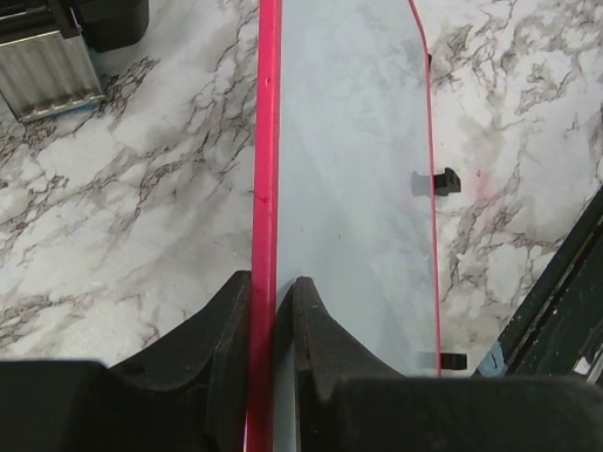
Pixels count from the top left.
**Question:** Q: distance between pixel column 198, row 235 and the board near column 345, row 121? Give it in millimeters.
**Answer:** 191 mm.

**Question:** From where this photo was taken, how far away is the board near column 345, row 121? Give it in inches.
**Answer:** 8.0 in.

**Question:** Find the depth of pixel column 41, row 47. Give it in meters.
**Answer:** 0.285 m.

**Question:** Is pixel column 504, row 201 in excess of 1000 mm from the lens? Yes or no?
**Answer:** No.

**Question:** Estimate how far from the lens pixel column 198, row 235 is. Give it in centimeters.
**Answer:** 35.6 cm.

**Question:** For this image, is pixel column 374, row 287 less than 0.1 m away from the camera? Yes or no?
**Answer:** No.

